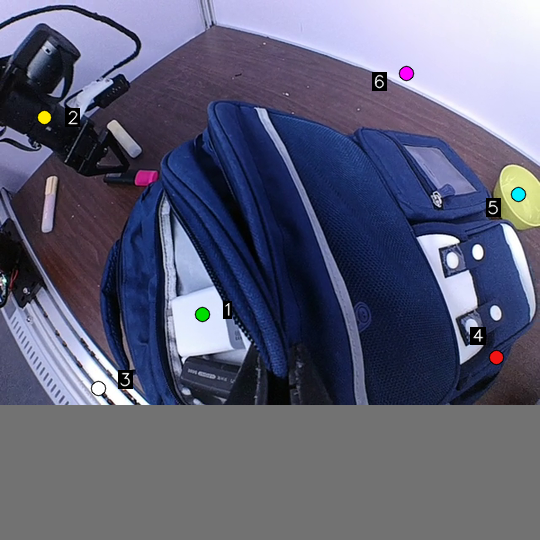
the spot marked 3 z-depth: 27.4 cm
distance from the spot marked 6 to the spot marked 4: 54.7 cm
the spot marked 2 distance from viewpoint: 25.4 cm
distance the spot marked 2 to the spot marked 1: 29.3 cm
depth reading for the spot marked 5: 37.2 cm
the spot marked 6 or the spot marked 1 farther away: the spot marked 6
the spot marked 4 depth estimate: 17.9 cm
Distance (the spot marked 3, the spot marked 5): 71.6 cm
